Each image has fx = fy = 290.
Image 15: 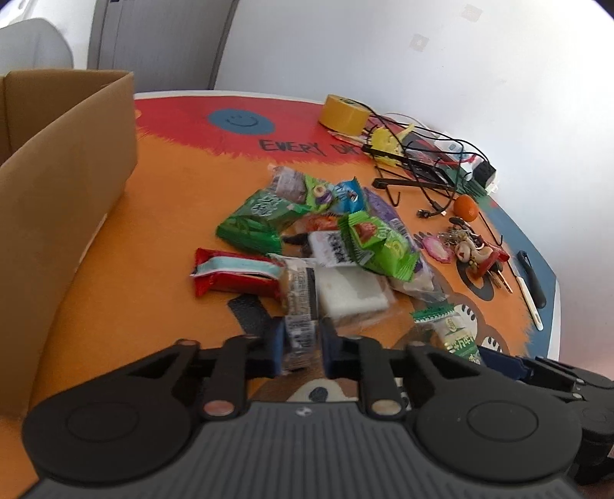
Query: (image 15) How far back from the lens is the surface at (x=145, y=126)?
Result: 281 mm.
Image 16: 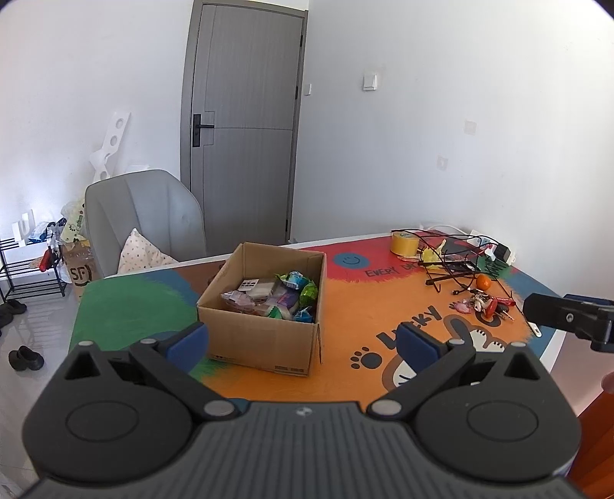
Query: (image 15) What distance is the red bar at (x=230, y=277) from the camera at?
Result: 168 mm.
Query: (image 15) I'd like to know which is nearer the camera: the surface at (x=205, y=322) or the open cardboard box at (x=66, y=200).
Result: The open cardboard box at (x=66, y=200).
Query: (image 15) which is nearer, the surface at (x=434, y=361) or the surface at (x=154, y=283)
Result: The surface at (x=434, y=361).
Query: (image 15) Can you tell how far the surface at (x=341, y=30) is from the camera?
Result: 799 mm.
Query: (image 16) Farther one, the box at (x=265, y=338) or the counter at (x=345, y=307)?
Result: The counter.
